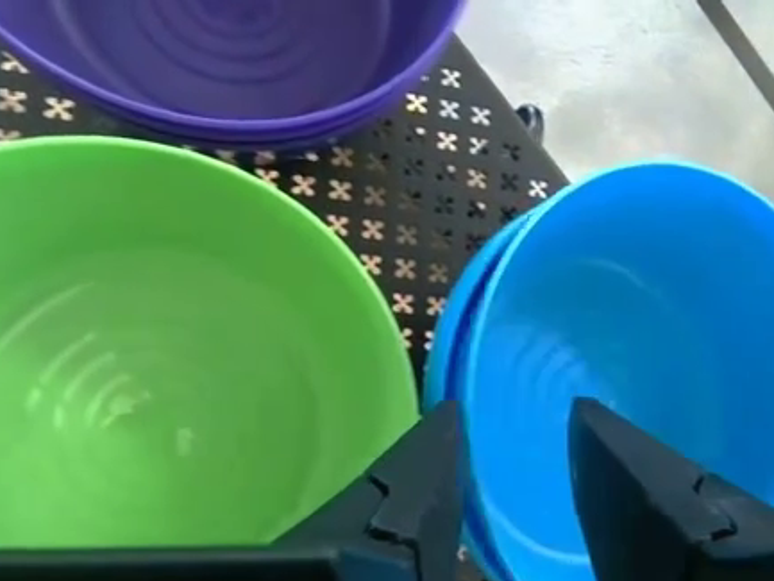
### Is the gap between the fingertips and the bright green plastic bowl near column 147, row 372 smaller than 3 in?
no

